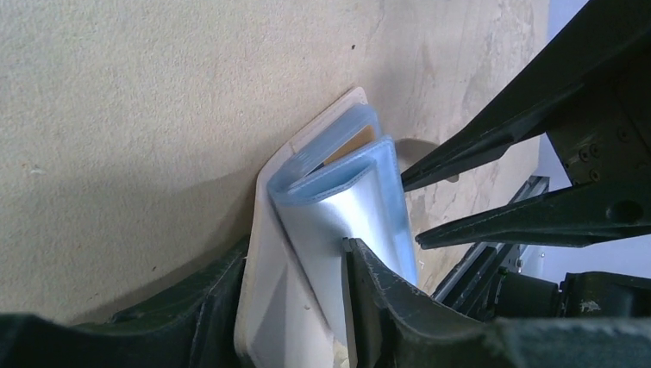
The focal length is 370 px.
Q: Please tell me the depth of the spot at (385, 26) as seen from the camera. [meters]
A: 0.218
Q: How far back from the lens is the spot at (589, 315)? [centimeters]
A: 35.5
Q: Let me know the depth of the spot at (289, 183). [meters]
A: 0.157
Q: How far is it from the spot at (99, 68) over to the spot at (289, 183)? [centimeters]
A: 7.9
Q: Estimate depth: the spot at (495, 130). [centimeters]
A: 14.8
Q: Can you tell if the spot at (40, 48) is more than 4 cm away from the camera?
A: yep
